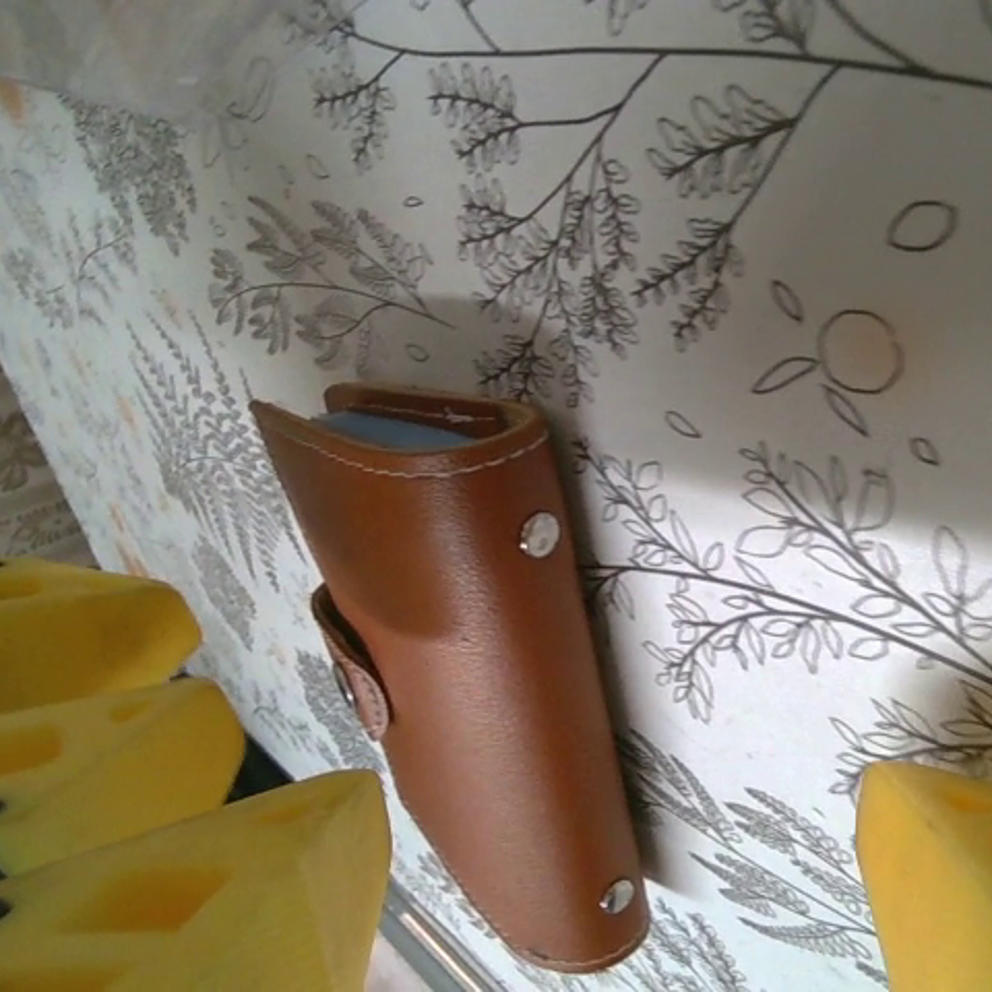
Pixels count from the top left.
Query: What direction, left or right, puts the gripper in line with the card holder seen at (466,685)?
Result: left
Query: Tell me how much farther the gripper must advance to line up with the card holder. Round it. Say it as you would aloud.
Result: three centimetres
